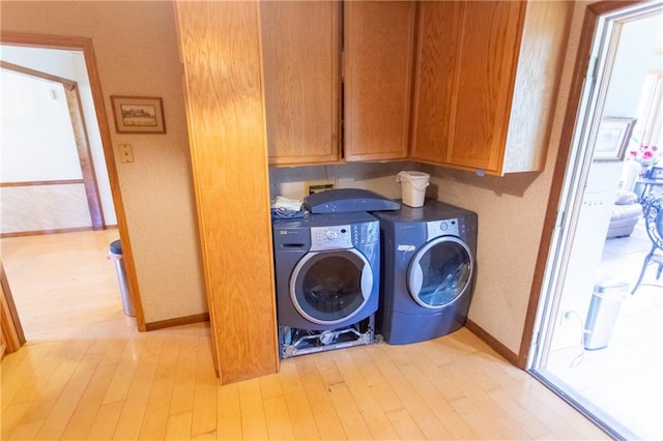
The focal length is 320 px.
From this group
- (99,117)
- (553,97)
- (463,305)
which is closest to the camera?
(553,97)

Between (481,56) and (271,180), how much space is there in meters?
1.44

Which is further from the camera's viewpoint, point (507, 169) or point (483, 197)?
point (483, 197)

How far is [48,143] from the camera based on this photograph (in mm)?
4160

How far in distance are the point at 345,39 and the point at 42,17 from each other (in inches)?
61.7

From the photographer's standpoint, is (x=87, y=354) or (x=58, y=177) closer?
(x=87, y=354)

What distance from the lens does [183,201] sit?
7.00ft

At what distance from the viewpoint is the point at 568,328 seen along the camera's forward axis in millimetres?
1998

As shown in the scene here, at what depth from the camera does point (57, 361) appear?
1.98 meters

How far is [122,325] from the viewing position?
2352 mm

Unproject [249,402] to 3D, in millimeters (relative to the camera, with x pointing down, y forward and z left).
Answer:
(947, 1690, 429)

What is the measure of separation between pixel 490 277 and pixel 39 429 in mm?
2532

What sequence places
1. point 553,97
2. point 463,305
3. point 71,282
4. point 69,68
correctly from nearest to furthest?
point 553,97 < point 463,305 < point 71,282 < point 69,68

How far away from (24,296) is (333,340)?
268 cm

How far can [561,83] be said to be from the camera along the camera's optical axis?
5.03ft

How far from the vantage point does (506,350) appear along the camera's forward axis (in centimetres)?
199

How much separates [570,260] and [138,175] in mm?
2552

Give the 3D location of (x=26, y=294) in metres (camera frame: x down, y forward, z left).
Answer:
(0.63, 2.78, 2.61)

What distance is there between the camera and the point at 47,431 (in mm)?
1523

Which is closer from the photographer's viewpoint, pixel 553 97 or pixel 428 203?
pixel 553 97

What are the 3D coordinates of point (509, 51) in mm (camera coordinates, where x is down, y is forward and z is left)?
(-768, 1472, -806)

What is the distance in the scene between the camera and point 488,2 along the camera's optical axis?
1546 millimetres

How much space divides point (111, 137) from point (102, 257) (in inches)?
89.7
